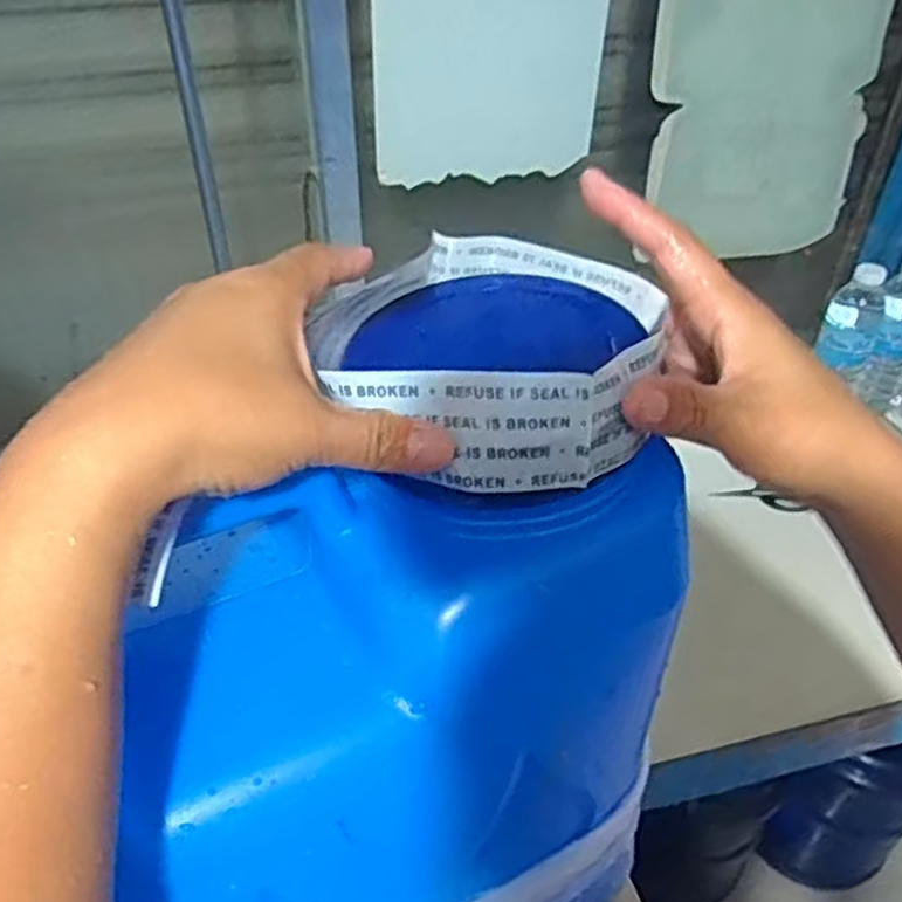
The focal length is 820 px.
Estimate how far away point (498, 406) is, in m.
0.292
